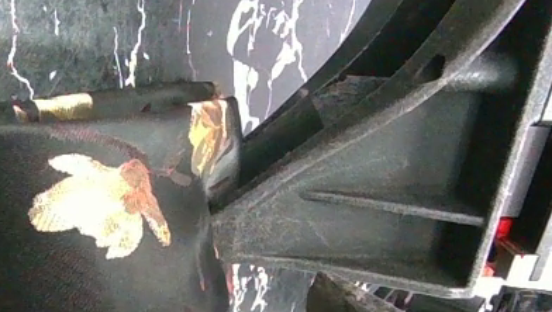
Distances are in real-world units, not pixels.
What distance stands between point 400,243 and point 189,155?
0.264 feet

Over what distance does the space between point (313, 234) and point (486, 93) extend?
0.057m

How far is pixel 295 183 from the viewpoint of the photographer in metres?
0.173

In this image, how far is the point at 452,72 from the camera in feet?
0.523

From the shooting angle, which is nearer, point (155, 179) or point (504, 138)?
point (155, 179)

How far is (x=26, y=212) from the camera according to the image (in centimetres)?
9.9

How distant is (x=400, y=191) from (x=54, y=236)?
0.106 metres

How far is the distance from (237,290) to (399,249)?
10.6 cm

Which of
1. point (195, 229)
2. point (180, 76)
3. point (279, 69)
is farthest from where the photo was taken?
point (279, 69)

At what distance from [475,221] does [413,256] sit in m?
0.022

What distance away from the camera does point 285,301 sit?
0.327 meters

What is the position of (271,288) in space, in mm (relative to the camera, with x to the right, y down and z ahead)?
(-3, 66, 304)

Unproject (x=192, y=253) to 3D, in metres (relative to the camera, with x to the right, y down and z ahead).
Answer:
(-0.017, 0.020, 0.125)

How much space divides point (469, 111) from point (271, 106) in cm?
10.0

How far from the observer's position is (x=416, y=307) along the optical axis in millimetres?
511

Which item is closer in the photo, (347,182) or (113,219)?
(113,219)

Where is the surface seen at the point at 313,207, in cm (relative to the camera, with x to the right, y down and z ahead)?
(1.0, 1.5, 17.7)

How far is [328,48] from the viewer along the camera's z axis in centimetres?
29.4

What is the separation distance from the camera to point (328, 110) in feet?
0.634

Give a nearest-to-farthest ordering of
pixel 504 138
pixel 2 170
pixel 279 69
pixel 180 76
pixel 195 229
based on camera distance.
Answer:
pixel 2 170, pixel 195 229, pixel 504 138, pixel 180 76, pixel 279 69

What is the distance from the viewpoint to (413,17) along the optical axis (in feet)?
0.658

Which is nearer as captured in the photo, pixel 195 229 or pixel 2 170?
pixel 2 170

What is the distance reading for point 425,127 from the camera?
0.172 metres
